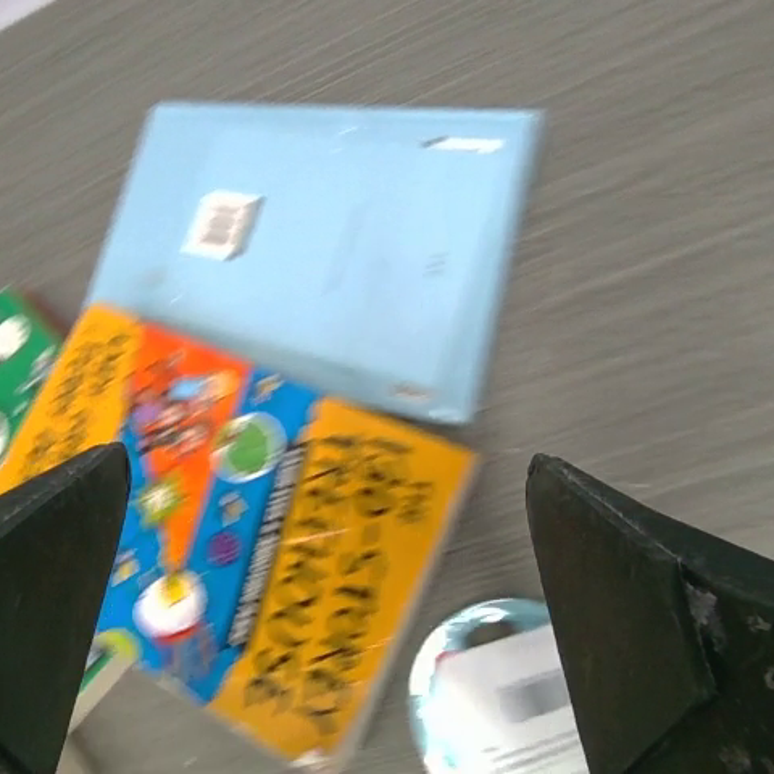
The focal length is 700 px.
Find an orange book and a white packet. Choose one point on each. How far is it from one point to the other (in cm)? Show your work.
Orange book: at (247, 516), depth ≈ 28.5 cm
White packet: at (503, 692), depth ≈ 24.6 cm
Offset across the image ≈ 11.0 cm
Depth offset = 28.5 − 24.6 = 3.9 cm
Total distance = √(offset across the image² + depth offset²) = √(11.0² + 3.9²) = 11.7 cm
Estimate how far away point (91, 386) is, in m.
0.325
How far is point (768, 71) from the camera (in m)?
0.296
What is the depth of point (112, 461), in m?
0.144
